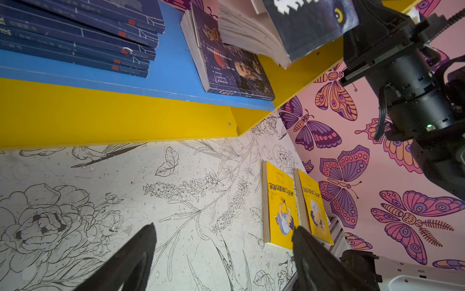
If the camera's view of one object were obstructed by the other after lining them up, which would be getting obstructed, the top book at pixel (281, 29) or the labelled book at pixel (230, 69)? the labelled book
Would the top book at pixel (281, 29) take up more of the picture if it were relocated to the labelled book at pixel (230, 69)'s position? no
